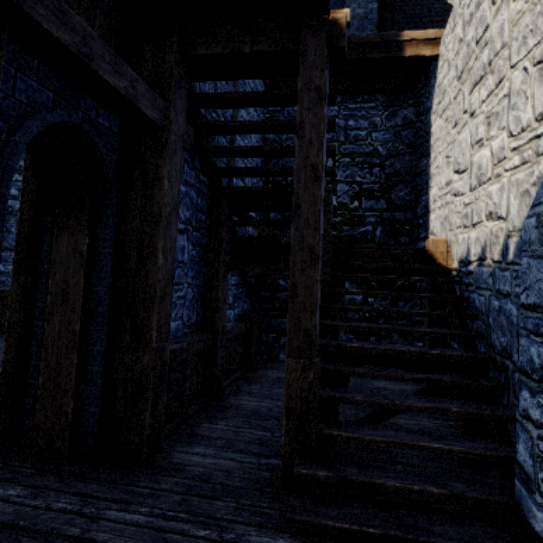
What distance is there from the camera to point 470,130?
555cm

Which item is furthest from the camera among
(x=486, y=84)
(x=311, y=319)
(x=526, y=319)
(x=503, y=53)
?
(x=486, y=84)

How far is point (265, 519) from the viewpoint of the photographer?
128 inches

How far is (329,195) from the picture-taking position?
580 centimetres

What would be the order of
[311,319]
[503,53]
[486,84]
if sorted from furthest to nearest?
[486,84]
[503,53]
[311,319]

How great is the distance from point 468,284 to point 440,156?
9.40 ft

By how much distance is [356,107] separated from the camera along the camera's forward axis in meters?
9.55

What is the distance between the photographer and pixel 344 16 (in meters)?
3.84

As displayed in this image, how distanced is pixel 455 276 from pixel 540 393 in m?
3.54

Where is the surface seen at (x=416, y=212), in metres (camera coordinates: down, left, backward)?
(-1.24, -2.90, -9.07)

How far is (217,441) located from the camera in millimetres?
4664

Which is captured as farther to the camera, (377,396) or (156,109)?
(377,396)

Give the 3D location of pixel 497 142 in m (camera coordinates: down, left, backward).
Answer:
(-1.33, -2.27, -4.52)

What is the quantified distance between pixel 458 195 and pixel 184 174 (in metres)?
3.72

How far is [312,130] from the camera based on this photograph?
3.83 m

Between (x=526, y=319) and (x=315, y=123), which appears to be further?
(x=315, y=123)

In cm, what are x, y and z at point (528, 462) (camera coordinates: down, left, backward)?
(120, -163, -306)

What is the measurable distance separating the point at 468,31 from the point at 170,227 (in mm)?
4748

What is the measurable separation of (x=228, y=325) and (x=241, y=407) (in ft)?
5.17

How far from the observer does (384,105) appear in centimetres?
945

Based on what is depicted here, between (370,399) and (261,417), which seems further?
(261,417)

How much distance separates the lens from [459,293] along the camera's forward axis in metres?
6.02

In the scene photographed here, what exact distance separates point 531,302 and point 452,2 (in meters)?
62.5
